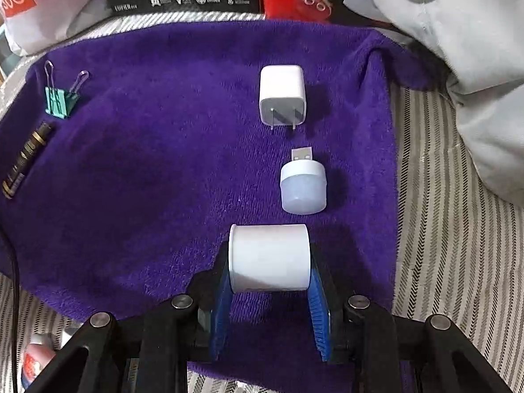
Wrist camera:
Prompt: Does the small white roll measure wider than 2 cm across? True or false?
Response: true

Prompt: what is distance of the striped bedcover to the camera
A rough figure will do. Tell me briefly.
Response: The striped bedcover sits about 13 cm away.

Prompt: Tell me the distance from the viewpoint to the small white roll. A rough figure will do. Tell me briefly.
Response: I'd say 10 cm.

